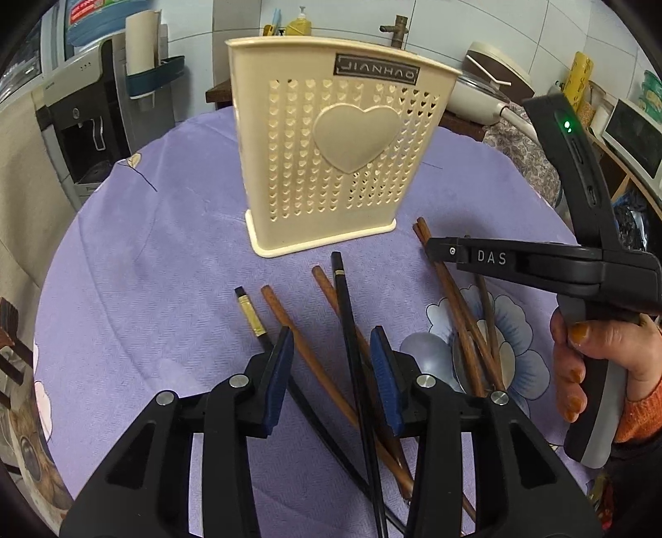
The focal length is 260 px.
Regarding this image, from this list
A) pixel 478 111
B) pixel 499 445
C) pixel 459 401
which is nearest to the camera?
pixel 499 445

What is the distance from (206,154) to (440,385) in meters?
0.336

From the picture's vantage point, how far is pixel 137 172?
0.805ft

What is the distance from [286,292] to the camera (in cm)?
18.0

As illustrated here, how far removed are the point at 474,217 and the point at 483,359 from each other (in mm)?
177

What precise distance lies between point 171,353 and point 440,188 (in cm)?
32.8

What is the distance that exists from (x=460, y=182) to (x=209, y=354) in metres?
0.354

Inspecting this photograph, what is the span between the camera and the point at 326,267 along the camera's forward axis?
0.198 m

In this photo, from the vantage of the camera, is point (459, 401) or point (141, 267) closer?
point (459, 401)

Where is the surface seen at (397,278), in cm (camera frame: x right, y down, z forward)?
(5.4, 0.9, 20.0)

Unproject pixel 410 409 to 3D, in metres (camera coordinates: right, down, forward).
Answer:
(0.024, 0.042, 0.065)

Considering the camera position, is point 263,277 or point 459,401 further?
point 263,277

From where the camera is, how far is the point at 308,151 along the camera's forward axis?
5.31 inches

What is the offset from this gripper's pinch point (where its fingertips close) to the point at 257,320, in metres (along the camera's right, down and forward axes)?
(-0.048, 0.000, 0.029)

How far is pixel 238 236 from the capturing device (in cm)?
20.4

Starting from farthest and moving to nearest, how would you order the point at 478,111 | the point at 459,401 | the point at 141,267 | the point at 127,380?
the point at 478,111 → the point at 141,267 → the point at 127,380 → the point at 459,401

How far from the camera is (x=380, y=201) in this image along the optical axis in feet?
0.649

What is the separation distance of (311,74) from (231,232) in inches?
5.85

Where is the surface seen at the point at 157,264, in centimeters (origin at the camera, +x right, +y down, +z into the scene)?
(-14.4, -0.2, 17.6)

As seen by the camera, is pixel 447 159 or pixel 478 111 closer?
pixel 447 159

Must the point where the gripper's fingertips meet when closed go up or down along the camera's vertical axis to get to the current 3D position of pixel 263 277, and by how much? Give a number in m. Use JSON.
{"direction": "up", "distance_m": 0.027}

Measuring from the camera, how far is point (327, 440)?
121 millimetres

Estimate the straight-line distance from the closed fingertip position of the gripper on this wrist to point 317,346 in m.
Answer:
0.034

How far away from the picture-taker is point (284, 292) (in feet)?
0.589

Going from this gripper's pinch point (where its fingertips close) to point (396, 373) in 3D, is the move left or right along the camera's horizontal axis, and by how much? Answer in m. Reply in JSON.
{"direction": "right", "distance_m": 0.023}

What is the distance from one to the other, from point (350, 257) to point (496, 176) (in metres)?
0.321

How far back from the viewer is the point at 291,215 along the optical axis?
0.577 ft
